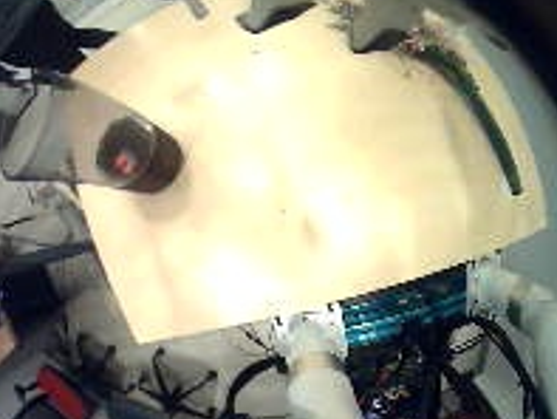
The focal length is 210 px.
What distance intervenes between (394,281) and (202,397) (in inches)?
61.78

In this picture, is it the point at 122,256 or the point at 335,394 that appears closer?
the point at 335,394

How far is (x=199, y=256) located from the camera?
1.157 feet

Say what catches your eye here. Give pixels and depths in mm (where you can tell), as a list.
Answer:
- table (309, 199): 359 mm
- glass vase (128, 154)

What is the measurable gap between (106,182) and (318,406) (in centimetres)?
38.7

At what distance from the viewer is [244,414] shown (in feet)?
3.240

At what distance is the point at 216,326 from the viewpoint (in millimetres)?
344

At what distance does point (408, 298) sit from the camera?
403mm

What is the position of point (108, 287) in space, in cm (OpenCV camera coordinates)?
(-115.1, 45.2, 107.7)

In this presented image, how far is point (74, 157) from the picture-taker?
158 mm

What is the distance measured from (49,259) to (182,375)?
1.166 metres

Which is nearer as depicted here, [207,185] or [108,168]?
[108,168]

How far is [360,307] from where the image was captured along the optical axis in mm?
407

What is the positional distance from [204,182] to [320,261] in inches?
9.30

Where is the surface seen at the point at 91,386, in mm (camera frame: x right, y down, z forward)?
(-1598, 1413, 895)

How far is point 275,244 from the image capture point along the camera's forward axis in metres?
0.354

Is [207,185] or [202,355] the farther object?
[202,355]

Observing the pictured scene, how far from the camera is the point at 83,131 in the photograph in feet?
0.515
